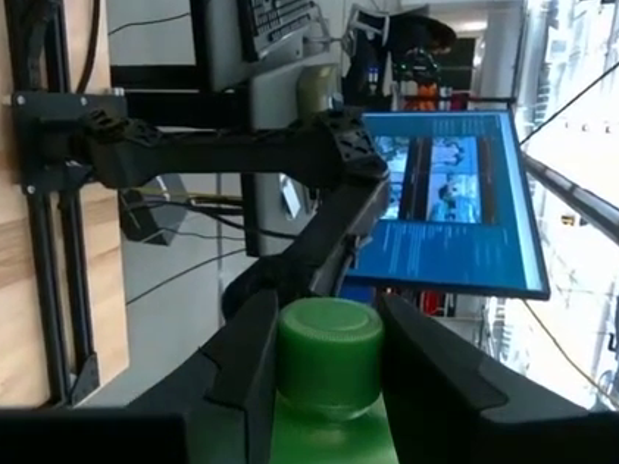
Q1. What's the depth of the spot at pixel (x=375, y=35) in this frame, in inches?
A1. Close to 174.4 in.

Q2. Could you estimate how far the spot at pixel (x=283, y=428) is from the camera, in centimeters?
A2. 9.1 cm or so.

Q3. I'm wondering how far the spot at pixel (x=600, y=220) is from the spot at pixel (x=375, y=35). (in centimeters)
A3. It's about 250.7 cm.

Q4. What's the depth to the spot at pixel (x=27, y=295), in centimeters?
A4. Maybe 61.2 cm.

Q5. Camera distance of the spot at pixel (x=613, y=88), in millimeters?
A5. 4282 mm or so.

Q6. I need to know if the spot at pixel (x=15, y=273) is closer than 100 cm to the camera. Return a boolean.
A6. true

